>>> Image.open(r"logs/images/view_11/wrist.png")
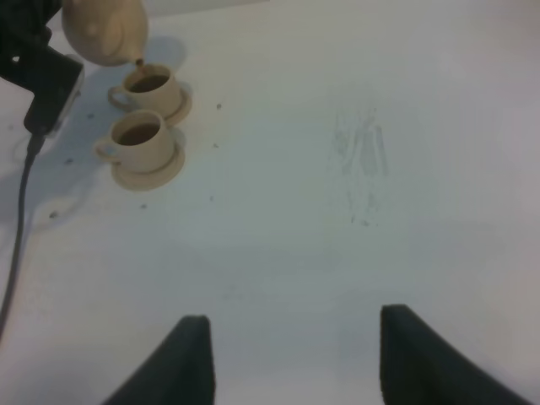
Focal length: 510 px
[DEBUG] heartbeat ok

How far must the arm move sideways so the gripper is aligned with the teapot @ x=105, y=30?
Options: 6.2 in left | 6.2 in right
6.2 in left
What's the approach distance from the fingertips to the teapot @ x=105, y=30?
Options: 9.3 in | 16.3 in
16.3 in
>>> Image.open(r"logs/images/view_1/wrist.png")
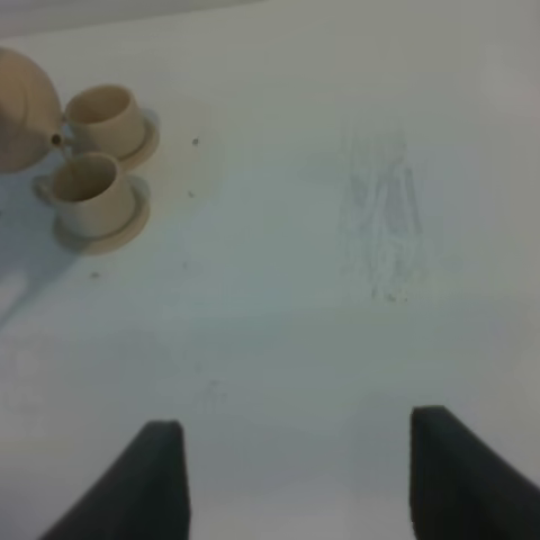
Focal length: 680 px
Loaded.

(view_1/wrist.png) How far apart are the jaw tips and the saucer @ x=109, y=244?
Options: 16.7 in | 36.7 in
16.7 in
